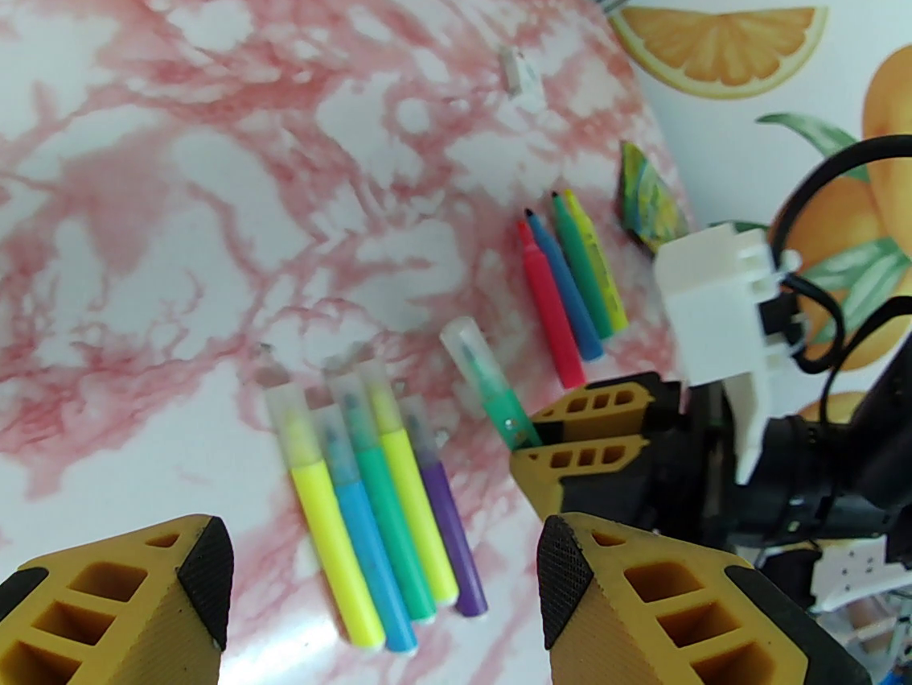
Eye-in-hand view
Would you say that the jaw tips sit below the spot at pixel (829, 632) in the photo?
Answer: No.
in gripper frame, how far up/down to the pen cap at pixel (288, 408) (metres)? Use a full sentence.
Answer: The gripper's vertical error to the pen cap at pixel (288, 408), expressed in its own frame, is 0.069 meters down.
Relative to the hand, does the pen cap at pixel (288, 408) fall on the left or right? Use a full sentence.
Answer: To reach the pen cap at pixel (288, 408), the hand has to go left.
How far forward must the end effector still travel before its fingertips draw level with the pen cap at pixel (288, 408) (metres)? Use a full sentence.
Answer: The axial distance from the jaws to the pen cap at pixel (288, 408) is 0.114 meters.
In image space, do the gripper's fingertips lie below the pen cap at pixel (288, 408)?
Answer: Yes.
